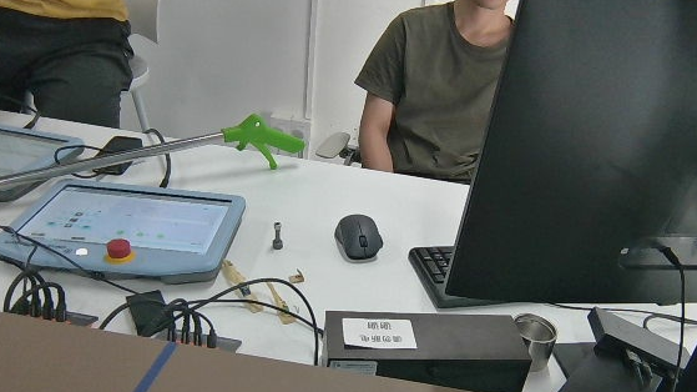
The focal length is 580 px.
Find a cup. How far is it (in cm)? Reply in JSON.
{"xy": [538, 333], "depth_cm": 73.4}
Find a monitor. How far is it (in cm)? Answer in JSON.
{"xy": [641, 102], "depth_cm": 49.7}
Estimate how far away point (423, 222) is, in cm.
101.5
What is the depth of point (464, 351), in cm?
63.7
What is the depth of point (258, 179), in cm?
107.9
